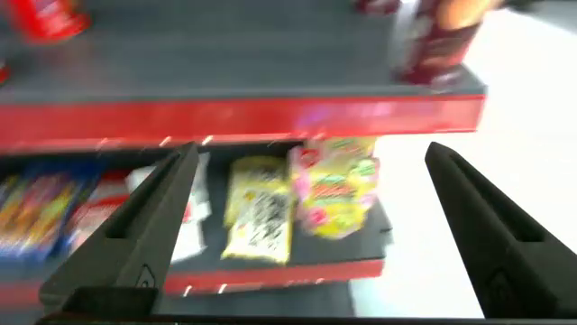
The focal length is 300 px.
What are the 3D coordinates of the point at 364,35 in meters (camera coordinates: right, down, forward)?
(0.098, -0.159, 0.376)

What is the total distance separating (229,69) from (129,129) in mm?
115

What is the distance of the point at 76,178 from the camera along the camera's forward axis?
0.701 metres

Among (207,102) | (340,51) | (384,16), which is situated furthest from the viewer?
(384,16)

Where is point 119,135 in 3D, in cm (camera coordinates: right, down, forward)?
(-15.7, -2.4, 27.8)

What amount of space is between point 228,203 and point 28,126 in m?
0.456

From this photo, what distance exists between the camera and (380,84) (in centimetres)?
29.7

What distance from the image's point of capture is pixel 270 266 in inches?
24.24

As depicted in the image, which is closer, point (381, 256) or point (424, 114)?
point (424, 114)

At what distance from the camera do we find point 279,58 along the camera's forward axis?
334mm

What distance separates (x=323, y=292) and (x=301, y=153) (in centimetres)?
42.2

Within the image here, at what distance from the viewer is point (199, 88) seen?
28.7 centimetres

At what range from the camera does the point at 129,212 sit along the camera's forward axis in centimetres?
8.6

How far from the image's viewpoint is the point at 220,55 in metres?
0.337

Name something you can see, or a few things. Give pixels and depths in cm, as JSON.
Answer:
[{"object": "maroon can", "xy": [442, 41], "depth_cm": 25.8}]

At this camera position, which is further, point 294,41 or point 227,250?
point 227,250

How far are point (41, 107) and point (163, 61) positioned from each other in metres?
0.120

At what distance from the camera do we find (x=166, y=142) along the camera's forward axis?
283 millimetres
